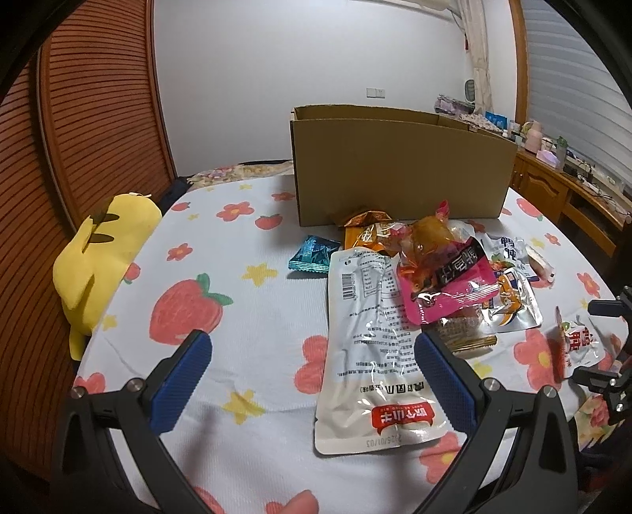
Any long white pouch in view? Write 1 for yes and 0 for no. 1
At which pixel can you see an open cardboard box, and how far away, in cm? 399,166, 23.2 cm
